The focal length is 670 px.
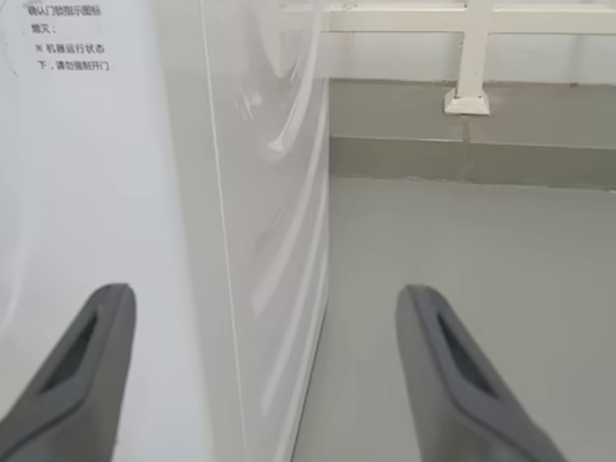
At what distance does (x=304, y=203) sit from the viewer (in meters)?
0.523

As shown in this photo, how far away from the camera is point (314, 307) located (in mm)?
640

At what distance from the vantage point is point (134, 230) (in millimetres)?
272

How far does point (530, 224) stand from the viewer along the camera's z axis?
92.4 cm

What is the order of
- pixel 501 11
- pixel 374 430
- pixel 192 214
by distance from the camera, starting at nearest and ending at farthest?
1. pixel 192 214
2. pixel 374 430
3. pixel 501 11

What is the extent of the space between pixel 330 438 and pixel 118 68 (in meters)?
0.489

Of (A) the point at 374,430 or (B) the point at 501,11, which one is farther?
(B) the point at 501,11

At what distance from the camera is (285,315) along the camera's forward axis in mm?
486

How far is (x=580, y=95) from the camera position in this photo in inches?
43.52

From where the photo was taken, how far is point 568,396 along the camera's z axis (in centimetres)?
68.2

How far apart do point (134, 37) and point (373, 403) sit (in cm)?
52.7

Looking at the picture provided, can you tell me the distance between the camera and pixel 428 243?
89.1 cm

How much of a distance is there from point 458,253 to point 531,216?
0.455 ft

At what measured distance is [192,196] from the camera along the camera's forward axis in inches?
10.77

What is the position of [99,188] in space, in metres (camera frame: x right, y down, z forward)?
(-0.087, -0.017, 0.263)

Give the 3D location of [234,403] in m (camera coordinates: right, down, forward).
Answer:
(-0.043, 0.096, 0.369)

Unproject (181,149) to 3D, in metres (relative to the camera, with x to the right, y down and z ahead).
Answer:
(-0.051, -0.032, 0.255)

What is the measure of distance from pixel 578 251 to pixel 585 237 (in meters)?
0.035

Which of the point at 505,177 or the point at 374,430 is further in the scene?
the point at 505,177

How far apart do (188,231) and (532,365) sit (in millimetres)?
539

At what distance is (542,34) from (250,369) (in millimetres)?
792

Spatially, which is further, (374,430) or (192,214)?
(374,430)

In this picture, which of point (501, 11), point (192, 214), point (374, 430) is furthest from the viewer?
point (501, 11)
